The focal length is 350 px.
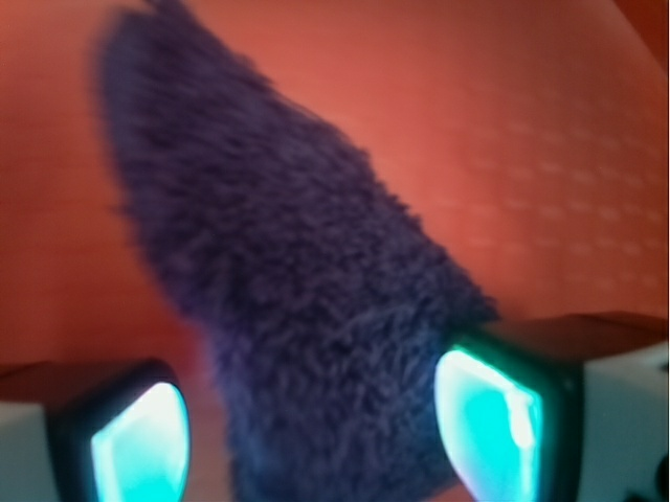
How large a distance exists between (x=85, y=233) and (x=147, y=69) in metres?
0.04

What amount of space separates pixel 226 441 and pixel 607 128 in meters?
0.12

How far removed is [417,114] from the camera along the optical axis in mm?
75

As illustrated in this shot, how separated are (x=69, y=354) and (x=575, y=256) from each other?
0.12m

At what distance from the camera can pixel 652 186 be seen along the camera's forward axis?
8.2 cm

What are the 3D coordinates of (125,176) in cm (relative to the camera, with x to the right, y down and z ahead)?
(-3.8, -1.6, 6.7)

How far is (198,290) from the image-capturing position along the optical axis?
0.216 feet

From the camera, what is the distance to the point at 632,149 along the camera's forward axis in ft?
0.27

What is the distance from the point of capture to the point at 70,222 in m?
0.07

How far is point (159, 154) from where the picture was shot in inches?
2.59

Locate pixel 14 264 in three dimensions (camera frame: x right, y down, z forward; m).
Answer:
(-0.060, 0.002, 0.064)

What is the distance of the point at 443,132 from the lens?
0.08m

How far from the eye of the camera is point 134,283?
0.07 metres

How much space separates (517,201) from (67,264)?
0.10m

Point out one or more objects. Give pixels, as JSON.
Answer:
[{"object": "rag", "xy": [303, 302]}]
